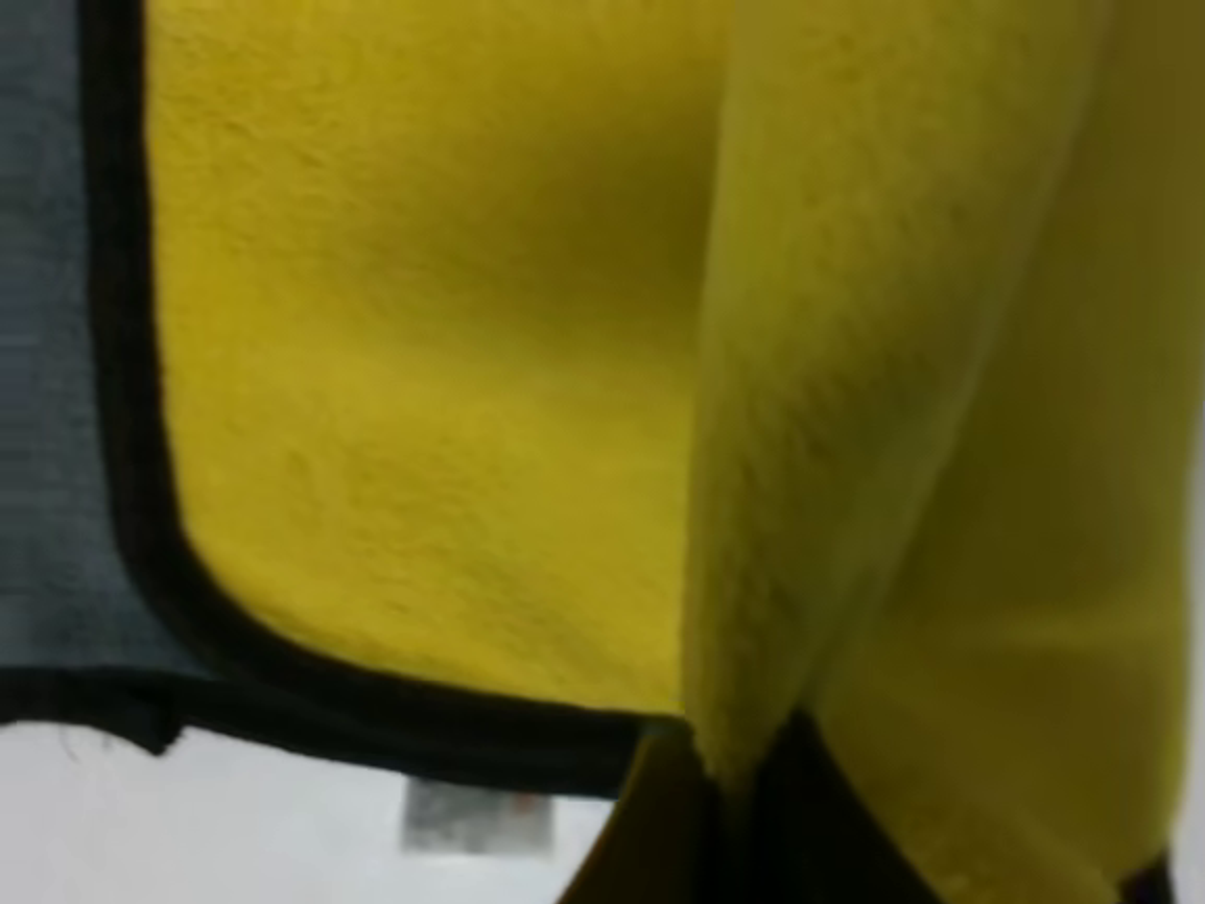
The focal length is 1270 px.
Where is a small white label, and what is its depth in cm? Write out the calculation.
Position in the image: (479, 815)
Edge pixels: (403, 814), (552, 832)
Span in pixels = √((552 - 403)² + (832 - 814)²) = 150 px
Physical span ≈ 2.5 cm
Distance = focal length · physical span / span in pixels = 1270 · 2.5 / 150 = 21.2 cm
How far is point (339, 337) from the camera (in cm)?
18.7
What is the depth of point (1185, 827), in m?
0.201
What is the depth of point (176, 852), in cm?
21.6
